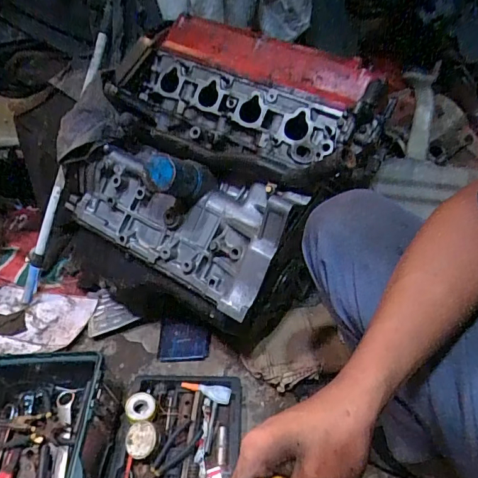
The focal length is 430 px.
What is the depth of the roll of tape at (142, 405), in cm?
80.9
